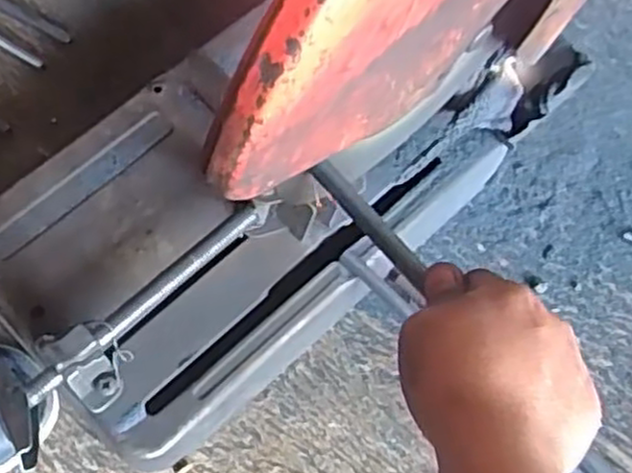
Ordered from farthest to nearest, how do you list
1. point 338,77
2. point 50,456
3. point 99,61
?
point 99,61 > point 50,456 > point 338,77

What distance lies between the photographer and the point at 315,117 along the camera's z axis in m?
0.303

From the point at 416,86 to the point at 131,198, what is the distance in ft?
1.103

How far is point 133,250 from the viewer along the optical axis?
600mm

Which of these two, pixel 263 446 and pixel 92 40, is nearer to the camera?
pixel 263 446

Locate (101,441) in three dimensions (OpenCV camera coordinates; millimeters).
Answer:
(-179, 172, 607)

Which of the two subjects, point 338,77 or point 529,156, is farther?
point 529,156

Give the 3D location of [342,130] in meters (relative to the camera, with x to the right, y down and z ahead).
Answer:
(0.011, -0.045, 0.334)

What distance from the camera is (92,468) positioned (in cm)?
59.7

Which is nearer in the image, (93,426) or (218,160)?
(218,160)

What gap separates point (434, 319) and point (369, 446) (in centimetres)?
32.3

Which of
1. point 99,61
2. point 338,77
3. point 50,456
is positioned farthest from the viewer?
point 99,61

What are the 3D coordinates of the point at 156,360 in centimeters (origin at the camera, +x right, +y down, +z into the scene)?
(-12.4, 9.6, 57.1)

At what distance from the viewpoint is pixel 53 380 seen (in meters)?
0.524

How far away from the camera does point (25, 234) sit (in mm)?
600

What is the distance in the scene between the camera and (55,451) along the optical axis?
59.8 cm

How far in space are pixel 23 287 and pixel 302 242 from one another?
8.95 inches

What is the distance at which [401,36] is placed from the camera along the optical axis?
305 mm

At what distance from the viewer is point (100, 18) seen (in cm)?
76.3

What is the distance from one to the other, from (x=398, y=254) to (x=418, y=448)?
302 mm

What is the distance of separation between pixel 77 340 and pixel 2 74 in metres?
0.348

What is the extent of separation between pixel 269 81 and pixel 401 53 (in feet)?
0.227

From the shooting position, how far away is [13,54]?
2.407ft
